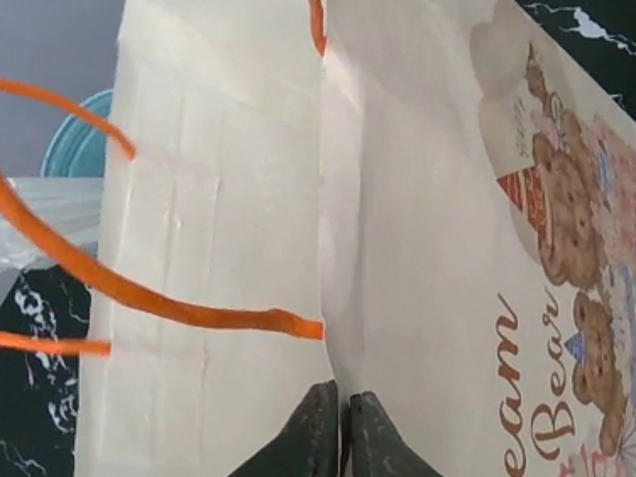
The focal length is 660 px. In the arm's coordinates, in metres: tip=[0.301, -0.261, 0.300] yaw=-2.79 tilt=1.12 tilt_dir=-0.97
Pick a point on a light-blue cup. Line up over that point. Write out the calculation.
Light-blue cup: pixel (75, 153)
Going straight down, the gripper lands at: (558, 435)
Offset right in the image ~ -0.275 m
Offset up in the image ~ 0.177 m
Image right, in the arm's axes = (cos(yaw), sin(yaw)) = (cos(-2.79), sin(-2.79)) = (-0.939, -0.344)
Image up, in the arm's axes = (-sin(yaw), cos(yaw)) = (0.344, -0.939)
Move = offset right * image right + offset up * image up = -0.275 * (-0.939, -0.344) + 0.177 * (0.344, -0.939) = (0.319, -0.072) m
New position = tip + move = (0.301, -0.261) + (0.319, -0.072) = (0.620, -0.333) m
Length of the move = sqrt(0.319**2 + (-0.072)**2) = 0.327 m
Lined up before the move (within 0.02 m)? 0.327 >= 0.02, so no
